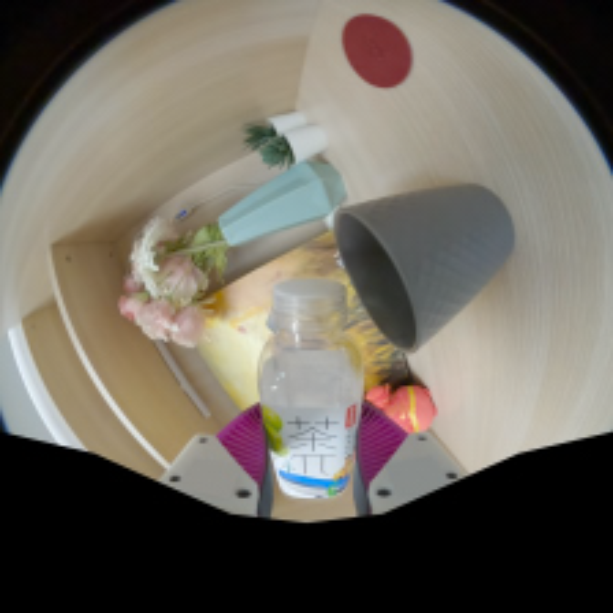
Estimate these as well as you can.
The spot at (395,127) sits 16.1 centimetres from the camera.
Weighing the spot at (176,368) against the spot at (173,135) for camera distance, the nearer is the spot at (173,135).
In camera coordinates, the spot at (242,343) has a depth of 47.0 centimetres.
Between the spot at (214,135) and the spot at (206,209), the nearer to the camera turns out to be the spot at (214,135).
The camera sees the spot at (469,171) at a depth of 11.9 centimetres.
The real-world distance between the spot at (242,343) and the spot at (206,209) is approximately 29.7 centimetres.
